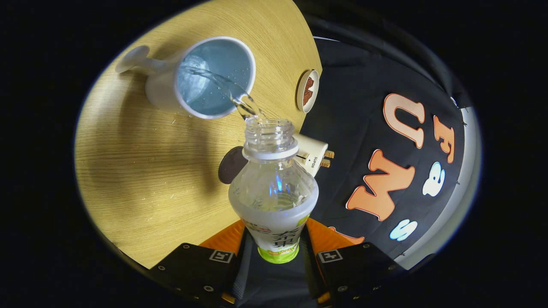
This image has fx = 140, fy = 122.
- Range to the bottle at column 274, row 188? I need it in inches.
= 3.2
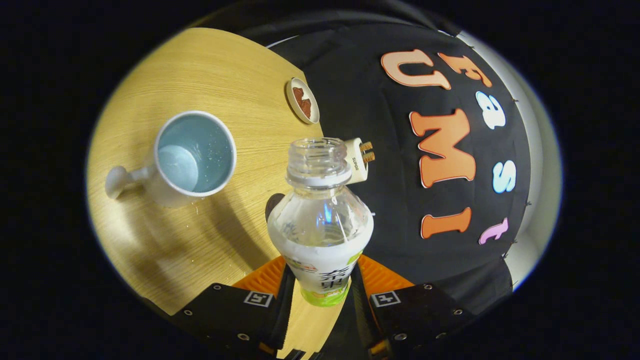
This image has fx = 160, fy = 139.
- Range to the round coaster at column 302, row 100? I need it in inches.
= 20.9
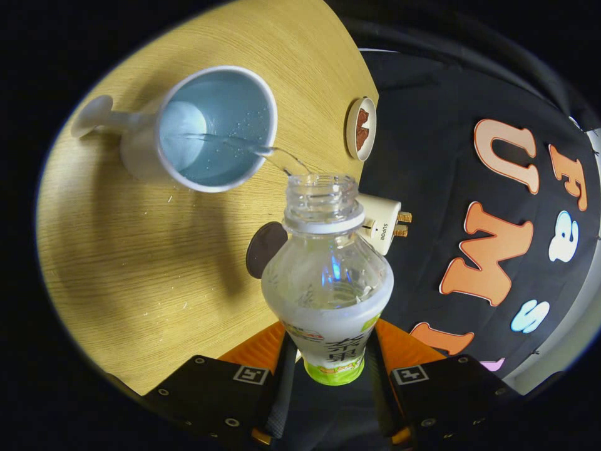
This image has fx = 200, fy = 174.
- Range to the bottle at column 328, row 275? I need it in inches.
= 3.1
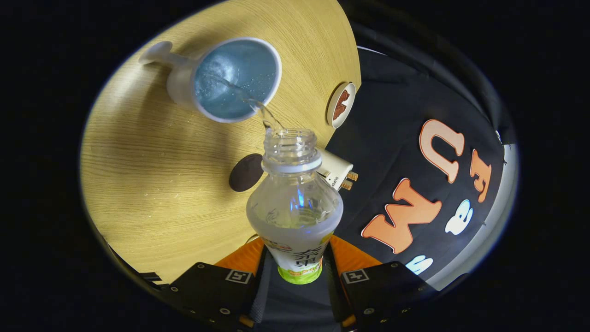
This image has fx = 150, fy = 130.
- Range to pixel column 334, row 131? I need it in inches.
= 27.1
